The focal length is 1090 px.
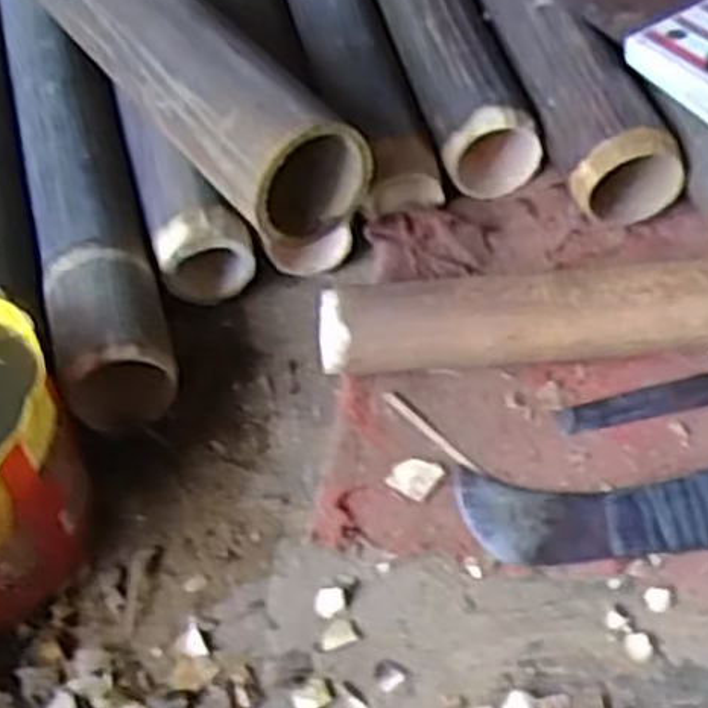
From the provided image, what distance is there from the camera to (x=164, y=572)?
1.777 feet

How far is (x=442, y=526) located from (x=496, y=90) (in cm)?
26.4

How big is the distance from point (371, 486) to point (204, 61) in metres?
0.241

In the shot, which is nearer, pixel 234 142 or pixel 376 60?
pixel 234 142

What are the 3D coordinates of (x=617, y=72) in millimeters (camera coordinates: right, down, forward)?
(153, -164, 624)

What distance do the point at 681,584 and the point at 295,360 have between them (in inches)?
9.36

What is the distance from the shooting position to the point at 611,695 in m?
0.483

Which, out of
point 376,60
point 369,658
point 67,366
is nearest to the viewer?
point 369,658

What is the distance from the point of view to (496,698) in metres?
0.488

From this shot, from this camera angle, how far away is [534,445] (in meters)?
0.552

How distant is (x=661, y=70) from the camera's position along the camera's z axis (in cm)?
60.2

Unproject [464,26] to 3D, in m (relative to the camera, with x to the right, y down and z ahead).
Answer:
(0.070, -0.207, 0.679)

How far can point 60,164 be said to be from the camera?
2.122ft

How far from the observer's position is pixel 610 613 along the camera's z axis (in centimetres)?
50.2

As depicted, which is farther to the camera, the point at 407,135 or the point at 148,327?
the point at 407,135

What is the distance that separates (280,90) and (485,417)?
0.199m

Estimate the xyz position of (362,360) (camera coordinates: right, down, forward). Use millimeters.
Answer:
(4, 3, 567)

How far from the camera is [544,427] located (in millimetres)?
559

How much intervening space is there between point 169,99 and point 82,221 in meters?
0.085

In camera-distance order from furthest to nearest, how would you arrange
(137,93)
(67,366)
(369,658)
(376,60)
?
(376,60)
(137,93)
(67,366)
(369,658)

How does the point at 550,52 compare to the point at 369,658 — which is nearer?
the point at 369,658

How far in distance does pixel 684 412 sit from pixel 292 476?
0.666ft

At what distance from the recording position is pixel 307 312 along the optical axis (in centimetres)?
63.5
